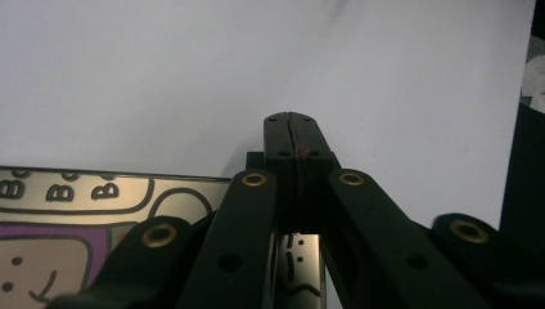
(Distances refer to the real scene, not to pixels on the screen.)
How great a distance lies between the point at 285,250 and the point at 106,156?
80 millimetres

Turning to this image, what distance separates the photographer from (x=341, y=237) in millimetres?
74

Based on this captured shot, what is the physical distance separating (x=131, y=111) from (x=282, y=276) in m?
0.09

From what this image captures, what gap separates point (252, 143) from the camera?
112mm

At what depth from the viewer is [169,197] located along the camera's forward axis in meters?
0.10

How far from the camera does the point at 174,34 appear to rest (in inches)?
5.32

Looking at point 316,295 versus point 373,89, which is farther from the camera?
point 373,89

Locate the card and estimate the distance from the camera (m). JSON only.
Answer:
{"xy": [77, 225], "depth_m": 0.090}

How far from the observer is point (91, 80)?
4.80 inches

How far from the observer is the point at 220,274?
4.9cm

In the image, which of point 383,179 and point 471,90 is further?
point 471,90

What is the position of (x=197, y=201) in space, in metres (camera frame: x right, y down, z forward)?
(-0.026, 0.016, 0.097)

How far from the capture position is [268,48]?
0.14 metres

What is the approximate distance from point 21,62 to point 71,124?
39mm

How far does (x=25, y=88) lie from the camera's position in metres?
0.12

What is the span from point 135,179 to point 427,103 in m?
0.14

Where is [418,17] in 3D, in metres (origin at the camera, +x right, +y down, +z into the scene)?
(0.083, -0.078, 0.158)

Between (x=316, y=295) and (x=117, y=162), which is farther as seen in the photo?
(x=117, y=162)
